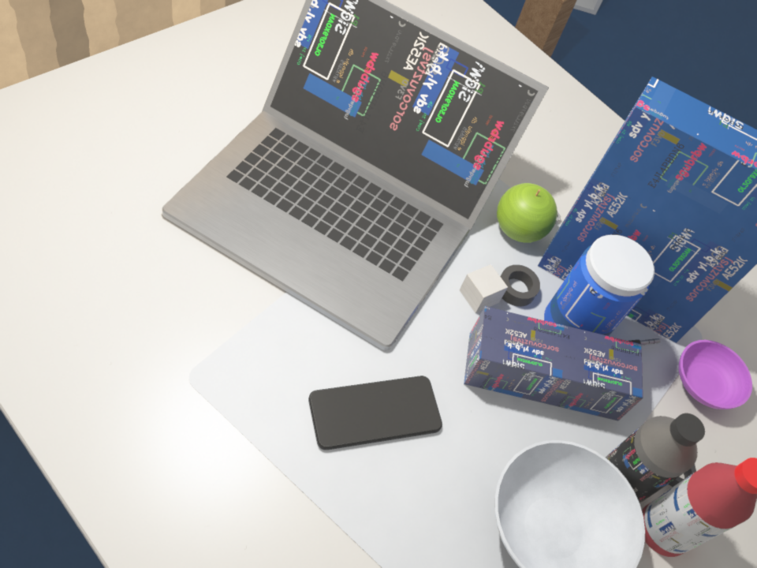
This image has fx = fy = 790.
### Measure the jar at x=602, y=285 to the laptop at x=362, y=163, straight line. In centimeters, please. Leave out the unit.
36.7

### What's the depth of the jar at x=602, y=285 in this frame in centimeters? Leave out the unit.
86.3

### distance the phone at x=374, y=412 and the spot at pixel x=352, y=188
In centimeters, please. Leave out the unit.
31.4

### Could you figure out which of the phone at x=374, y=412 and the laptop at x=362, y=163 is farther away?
laptop

